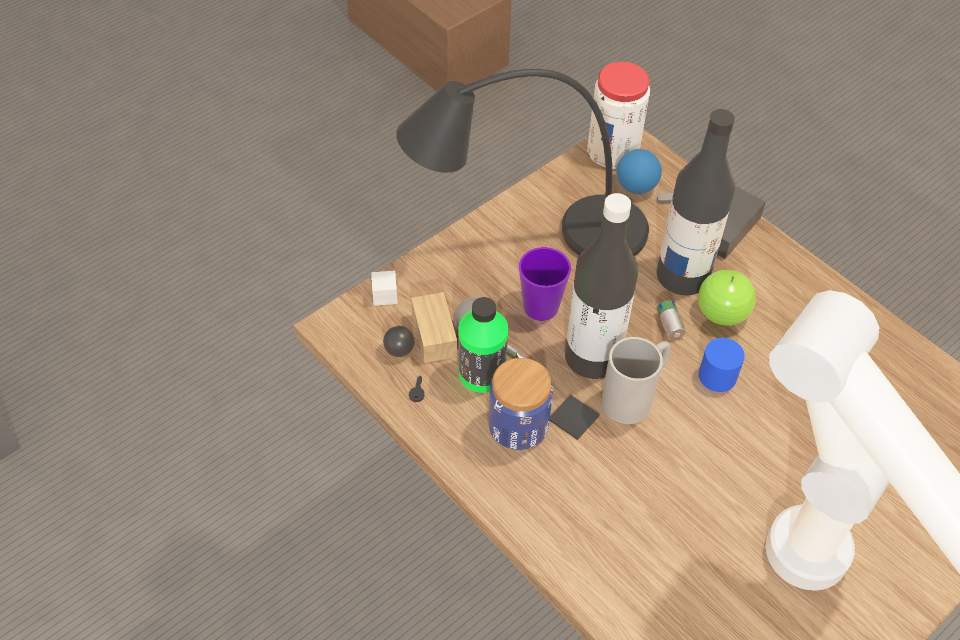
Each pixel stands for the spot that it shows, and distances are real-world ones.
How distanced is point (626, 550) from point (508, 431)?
20.2 centimetres

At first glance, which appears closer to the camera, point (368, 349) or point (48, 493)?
point (368, 349)

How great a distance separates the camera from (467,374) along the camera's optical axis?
148.0cm

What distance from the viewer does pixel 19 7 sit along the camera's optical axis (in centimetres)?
341.2

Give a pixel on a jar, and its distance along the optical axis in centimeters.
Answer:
(619,110), 164.7 centimeters

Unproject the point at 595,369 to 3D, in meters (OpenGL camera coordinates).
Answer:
(0.151, -0.065, -1.500)

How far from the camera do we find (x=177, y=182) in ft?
9.824

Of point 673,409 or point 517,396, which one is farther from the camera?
point 673,409

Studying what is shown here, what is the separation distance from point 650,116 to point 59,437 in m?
1.748

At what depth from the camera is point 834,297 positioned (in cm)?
110.5

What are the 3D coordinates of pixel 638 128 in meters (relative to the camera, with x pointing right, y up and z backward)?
(0.234, 0.283, -1.690)

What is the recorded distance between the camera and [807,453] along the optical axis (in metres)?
1.453

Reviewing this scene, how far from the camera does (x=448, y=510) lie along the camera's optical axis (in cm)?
243.4

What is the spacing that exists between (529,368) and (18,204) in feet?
6.605

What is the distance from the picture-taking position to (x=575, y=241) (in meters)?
1.637

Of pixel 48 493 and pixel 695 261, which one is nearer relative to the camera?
pixel 695 261

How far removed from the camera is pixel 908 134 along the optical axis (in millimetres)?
3143

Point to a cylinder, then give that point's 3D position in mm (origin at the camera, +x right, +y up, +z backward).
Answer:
(721,364), at (311, -57, -1471)

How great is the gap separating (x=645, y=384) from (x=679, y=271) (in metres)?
0.229
